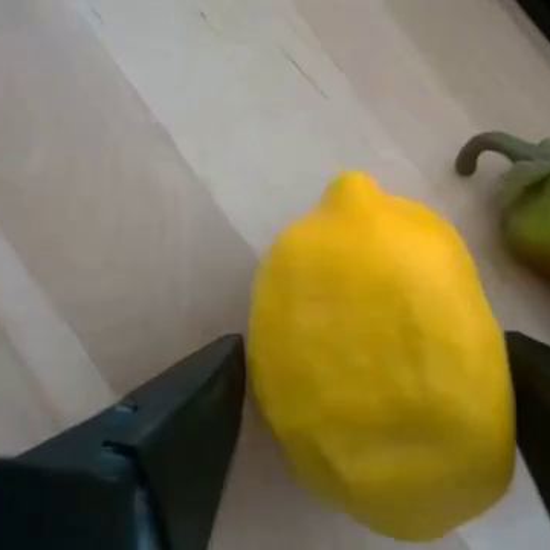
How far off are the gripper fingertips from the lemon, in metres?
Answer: 0.025 m
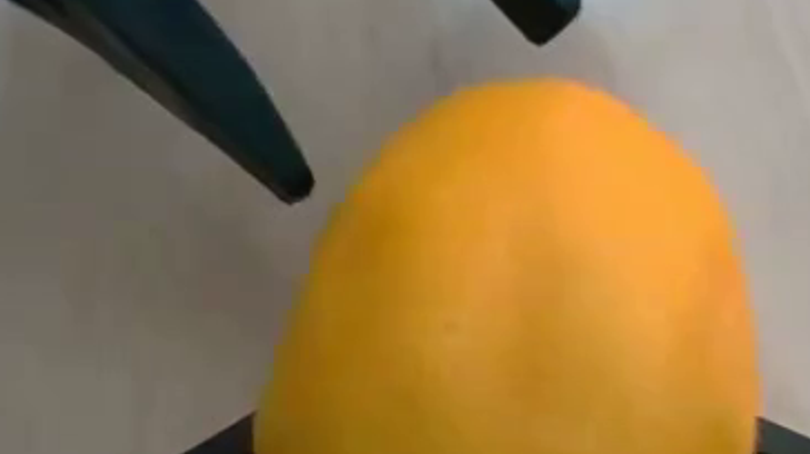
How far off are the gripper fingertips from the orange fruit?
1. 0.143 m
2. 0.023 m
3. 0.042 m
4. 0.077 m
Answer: 3
